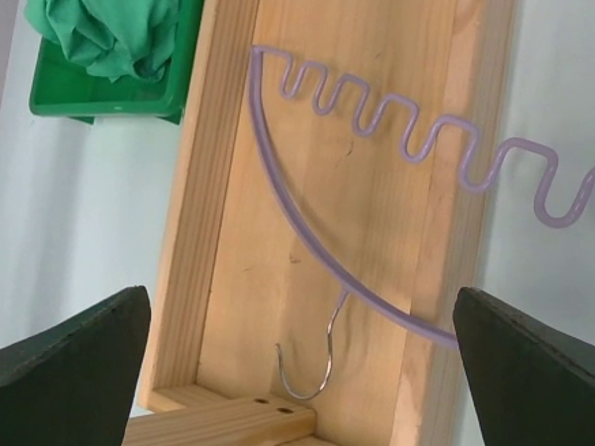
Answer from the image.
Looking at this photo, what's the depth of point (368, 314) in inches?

14.3 inches.

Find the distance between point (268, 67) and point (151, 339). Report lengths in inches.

9.6 inches.

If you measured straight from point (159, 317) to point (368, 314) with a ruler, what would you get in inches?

6.6 inches.

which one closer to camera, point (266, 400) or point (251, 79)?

Point (266, 400).

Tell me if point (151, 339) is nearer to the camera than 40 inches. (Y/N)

Y.

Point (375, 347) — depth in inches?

14.1 inches.

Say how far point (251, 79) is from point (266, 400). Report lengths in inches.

10.3 inches.

